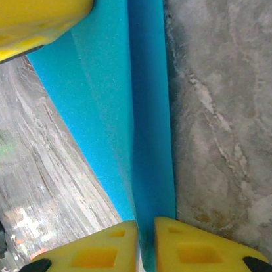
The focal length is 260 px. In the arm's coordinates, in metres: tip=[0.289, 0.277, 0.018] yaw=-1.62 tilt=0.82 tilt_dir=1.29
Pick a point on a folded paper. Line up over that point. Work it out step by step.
Folded paper: pixel (137, 107)
Going straight down, the gripper lands at: (156, 224)
Offset right in the image ≈ 0.000 m
Offset up in the image ≈ 0.046 m
Image right, in the arm's axes = (cos(yaw), sin(yaw)) = (cos(-1.62), sin(-1.62)) = (-0.049, -0.999)
Image up, in the arm's axes = (-sin(yaw), cos(yaw)) = (0.999, -0.049)
Move = offset right * image right + offset up * image up = 0.000 * (-0.049, -0.999) + 0.046 * (0.999, -0.049) = (0.046, -0.002) m
Target = tip + move = (0.289, 0.277) + (0.046, -0.002) = (0.335, 0.275) m
Length of the move = sqrt(0.046^2 + (-0.002)^2) = 0.046 m
Lined up before the move (within 0.02 m)? 0.046 >= 0.02, so no
